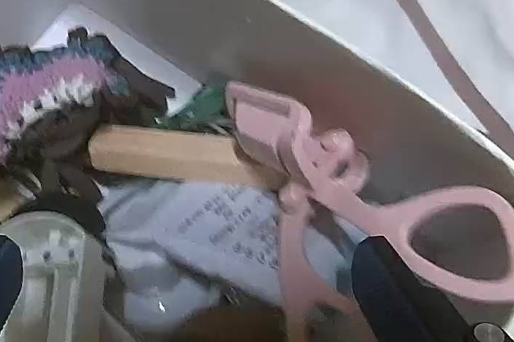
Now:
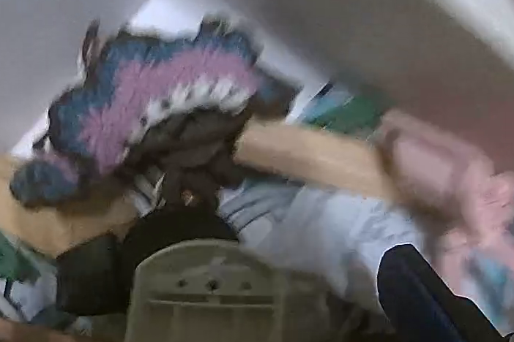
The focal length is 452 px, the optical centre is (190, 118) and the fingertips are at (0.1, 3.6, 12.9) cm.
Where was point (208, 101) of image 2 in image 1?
[70, 98]
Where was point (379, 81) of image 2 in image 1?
[243, 74]
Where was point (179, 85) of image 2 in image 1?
[48, 88]
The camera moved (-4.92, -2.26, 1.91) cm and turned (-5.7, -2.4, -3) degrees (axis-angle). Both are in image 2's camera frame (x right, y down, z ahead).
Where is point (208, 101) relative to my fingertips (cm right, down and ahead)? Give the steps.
Same point in image 1: (70, 98)
Lens distortion: small
Without the rotation = (70, 98) rotated by (5.7, 2.4, 3) degrees = (91, 47)
Disparity in x = 91 - 208 = -117 px
Pixels from centre = 91 - 190 = -99 px
Depth = (focal length × move right - pixels from centre × move ahead) / disparity = (452 × (-4.92) - (-99) × 1.91) / (-117) = (-2223.84 - (-189.09)) / (-117) = -2034.75 / (-117) = 17.4 cm
Right of the camera = (x - centre x) × depth / focal length = (208 - 190) × 17.4 / 452 = 0.7 cm
Down from the camera = (y - centre y) × depth / focal length = (101 - 118) × 17.4 / 452 = -0.7 cm
From the fingertips = (right, down, depth) - fingertips = (0.7, -0.7, 17.4) - (0.1, 3.6, 12.9) = (0.6, -4.3, 4.5) cm
Would closing now pinch that exact spot? no
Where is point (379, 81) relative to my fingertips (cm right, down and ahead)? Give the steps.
Same point in image 1: (243, 74)
Lens distortion: too large to triangulate
Estimated depth ≈ 15.6 cm
Right of the camera ≈ 7.0 cm
Down from the camera ≈ -1.4 cm
From the fingertips = (right, down, depth) - fingertips = (7.0, -1.4, 15.6) - (0.1, 3.6, 12.9) = (6.9, -5.0, 2.7) cm
Would closing now pinch that exact spot? no
